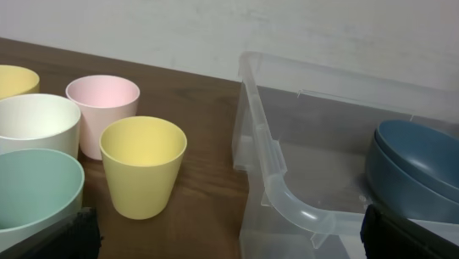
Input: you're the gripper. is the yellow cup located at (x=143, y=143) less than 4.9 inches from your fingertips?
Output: no
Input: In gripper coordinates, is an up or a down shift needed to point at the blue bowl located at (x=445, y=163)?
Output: down
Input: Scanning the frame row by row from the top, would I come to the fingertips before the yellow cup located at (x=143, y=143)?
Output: no
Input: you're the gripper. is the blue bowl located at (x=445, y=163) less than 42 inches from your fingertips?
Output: yes
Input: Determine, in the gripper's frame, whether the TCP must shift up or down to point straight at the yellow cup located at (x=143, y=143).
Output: down
